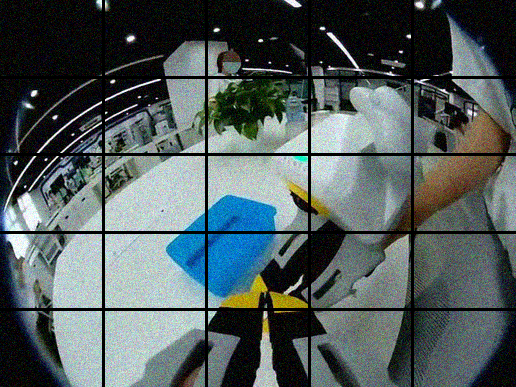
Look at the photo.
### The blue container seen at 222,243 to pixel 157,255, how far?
158 millimetres

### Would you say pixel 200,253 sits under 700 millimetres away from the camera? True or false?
true

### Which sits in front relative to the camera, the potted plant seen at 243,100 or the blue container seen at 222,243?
the blue container

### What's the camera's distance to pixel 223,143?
876 millimetres

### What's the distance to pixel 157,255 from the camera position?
305 millimetres

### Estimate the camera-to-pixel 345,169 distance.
66 millimetres

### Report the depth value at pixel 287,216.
343 millimetres

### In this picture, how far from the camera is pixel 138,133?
2037 millimetres

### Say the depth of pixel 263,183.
464 millimetres

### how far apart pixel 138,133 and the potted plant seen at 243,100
2715 millimetres

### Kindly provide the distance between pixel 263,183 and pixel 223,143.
555 millimetres

